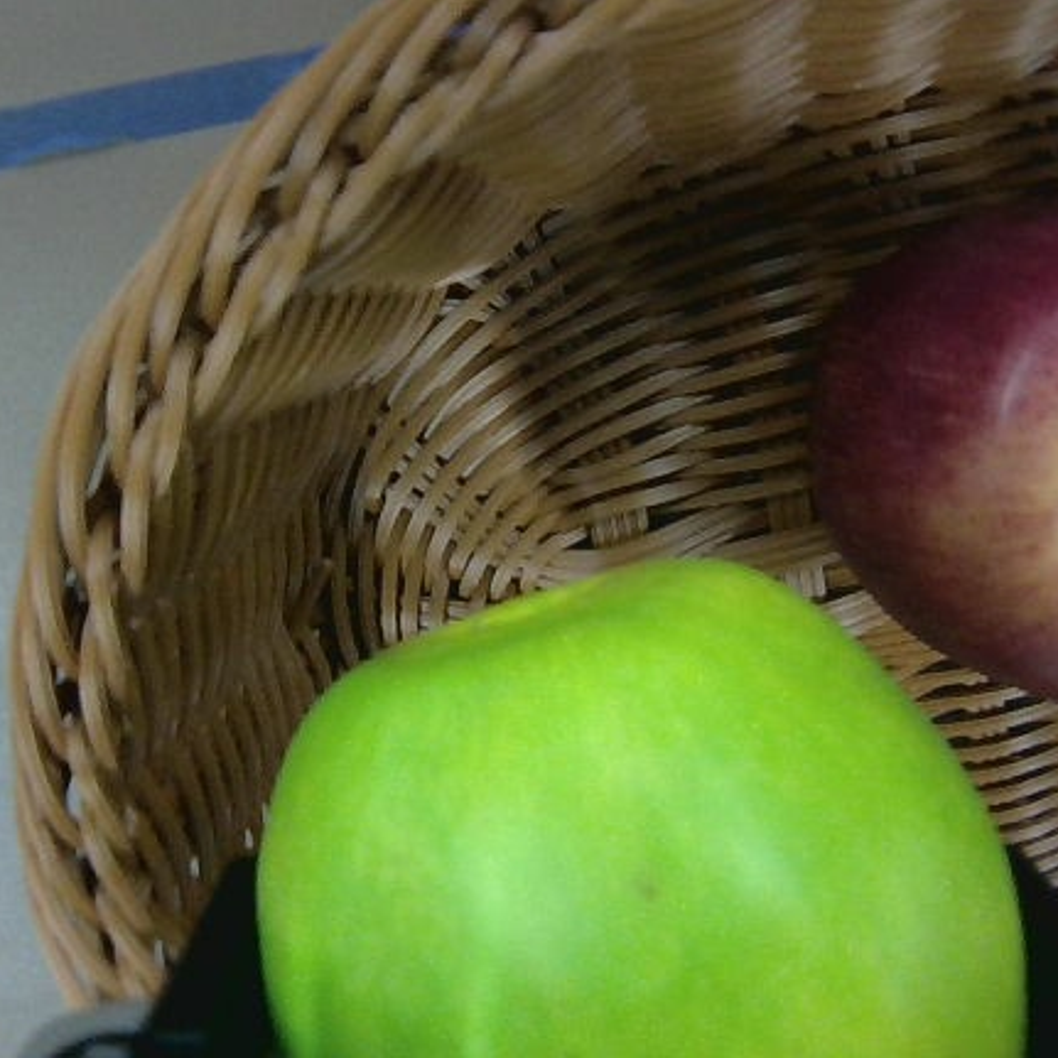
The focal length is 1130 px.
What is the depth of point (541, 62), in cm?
13.4
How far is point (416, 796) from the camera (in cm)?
12.9
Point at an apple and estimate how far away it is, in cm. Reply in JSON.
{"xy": [629, 813], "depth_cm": 12.5}
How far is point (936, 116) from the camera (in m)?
0.198
